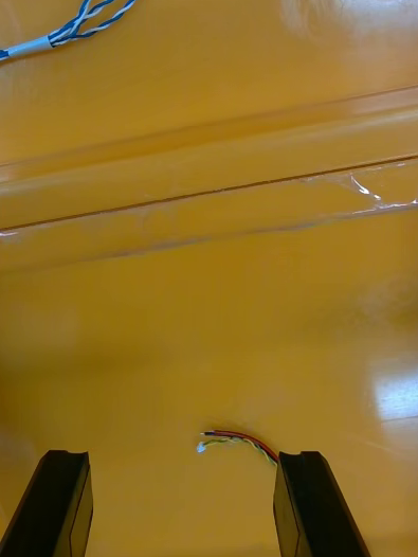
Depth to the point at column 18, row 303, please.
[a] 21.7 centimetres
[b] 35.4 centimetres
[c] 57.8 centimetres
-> a
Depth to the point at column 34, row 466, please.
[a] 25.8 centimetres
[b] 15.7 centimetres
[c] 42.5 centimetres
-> a
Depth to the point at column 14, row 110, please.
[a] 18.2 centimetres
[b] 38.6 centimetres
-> a
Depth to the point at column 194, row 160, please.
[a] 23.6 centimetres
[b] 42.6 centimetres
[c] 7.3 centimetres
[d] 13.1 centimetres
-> d
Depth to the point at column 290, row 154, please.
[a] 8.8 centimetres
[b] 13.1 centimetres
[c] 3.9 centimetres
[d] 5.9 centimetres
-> b
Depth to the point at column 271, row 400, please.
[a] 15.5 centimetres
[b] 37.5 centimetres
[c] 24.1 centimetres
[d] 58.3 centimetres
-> c
